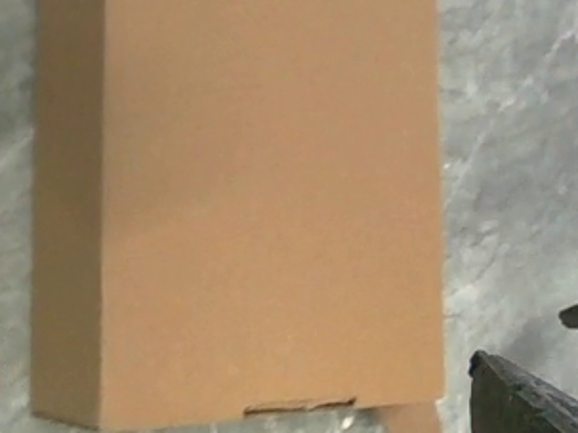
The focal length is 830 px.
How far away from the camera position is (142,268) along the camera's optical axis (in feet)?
0.944

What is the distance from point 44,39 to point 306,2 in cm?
10.8

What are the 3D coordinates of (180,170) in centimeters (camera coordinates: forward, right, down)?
(30.2, -4.0, -1.6)

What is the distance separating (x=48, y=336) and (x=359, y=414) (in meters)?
0.196

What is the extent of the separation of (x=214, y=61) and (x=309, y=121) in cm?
5.1

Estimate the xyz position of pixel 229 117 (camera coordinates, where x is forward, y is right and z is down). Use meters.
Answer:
(0.319, -0.023, -0.038)

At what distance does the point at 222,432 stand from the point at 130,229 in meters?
0.135

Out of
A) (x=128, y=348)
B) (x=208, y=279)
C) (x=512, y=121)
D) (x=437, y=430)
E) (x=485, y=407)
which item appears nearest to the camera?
(x=485, y=407)

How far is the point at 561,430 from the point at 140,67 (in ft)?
0.738

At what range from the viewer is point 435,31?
40.9 cm

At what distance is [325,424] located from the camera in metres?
0.422

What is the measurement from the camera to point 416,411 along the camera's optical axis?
1.533 ft

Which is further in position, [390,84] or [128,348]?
[390,84]

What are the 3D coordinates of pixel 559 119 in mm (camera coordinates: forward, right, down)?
(607, 195, -69)

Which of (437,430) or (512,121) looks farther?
(512,121)

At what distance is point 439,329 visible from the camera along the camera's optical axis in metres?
0.390

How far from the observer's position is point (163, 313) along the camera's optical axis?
0.291 m

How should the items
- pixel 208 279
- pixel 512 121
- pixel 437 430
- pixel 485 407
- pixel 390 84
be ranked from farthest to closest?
pixel 512 121 > pixel 437 430 > pixel 390 84 > pixel 208 279 > pixel 485 407

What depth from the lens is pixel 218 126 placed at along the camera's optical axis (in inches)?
12.41

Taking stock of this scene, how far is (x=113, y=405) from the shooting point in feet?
0.903

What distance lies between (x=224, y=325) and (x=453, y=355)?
23.2cm

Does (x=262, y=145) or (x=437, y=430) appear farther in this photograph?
(x=437, y=430)

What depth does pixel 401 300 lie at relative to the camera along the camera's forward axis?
37.4 cm
